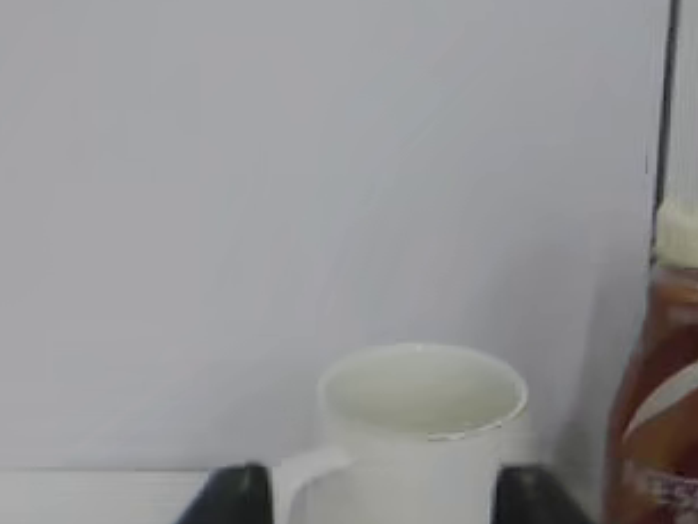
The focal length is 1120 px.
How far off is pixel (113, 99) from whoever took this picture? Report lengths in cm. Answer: Approx. 49.1 cm.
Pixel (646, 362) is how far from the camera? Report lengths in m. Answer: Approx. 0.428 m.
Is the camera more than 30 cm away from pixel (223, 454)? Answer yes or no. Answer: Yes.
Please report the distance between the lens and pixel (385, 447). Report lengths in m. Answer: Approx. 0.404 m.
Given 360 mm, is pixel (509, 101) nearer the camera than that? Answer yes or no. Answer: No.
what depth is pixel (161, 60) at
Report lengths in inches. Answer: Approx. 19.1 in.
